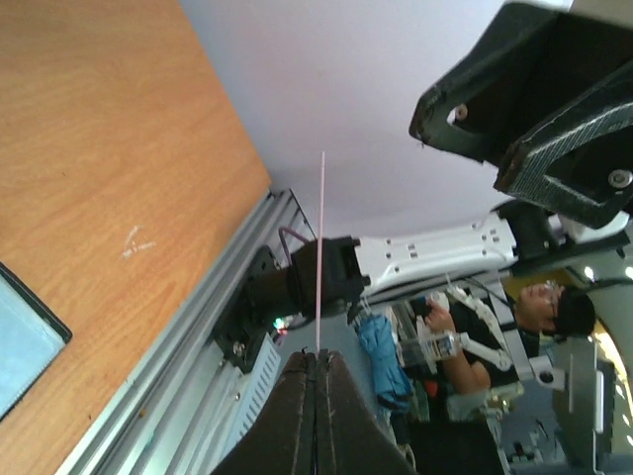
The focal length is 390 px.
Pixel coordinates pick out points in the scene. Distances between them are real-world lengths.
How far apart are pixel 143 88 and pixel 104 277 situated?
242mm

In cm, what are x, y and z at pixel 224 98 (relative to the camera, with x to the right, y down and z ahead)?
(-14.7, -22.3, 63.4)

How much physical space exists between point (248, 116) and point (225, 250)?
0.304 metres

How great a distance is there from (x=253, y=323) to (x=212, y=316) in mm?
67

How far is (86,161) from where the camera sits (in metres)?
0.336

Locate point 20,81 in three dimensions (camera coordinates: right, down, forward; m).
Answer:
(-0.230, -0.120, 0.302)

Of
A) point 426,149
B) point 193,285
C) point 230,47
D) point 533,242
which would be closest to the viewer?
point 193,285

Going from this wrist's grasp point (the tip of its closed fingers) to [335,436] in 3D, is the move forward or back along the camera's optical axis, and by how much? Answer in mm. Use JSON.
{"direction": "back", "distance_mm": 37}

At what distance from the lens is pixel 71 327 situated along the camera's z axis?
0.909 feet

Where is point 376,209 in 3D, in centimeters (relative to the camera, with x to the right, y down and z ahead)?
(12.3, -4.9, 75.8)

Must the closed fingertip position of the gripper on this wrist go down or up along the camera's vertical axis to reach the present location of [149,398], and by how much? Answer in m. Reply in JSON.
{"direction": "down", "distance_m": 0.102}

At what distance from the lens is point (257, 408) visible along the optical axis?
43.5cm

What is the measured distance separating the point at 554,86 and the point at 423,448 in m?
1.361

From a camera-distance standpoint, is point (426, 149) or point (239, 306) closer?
point (239, 306)

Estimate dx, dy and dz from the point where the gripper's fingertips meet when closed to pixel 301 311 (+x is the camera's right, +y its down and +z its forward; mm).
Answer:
(-15, 57, 366)

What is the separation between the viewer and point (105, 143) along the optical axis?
0.362 meters

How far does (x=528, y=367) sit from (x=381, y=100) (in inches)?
22.88

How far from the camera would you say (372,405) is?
0.779m

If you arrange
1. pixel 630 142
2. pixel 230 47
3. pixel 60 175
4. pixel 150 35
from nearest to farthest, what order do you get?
pixel 630 142 < pixel 60 175 < pixel 150 35 < pixel 230 47

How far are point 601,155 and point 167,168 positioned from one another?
40.6 cm

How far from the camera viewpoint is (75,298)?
0.286 m

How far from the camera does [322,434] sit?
0.201 feet

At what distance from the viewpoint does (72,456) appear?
0.250 meters

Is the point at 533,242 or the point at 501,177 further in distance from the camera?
the point at 533,242

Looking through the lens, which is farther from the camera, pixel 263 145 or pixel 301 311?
pixel 263 145

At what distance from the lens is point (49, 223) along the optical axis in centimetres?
28.7

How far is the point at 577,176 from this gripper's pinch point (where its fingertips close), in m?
0.125
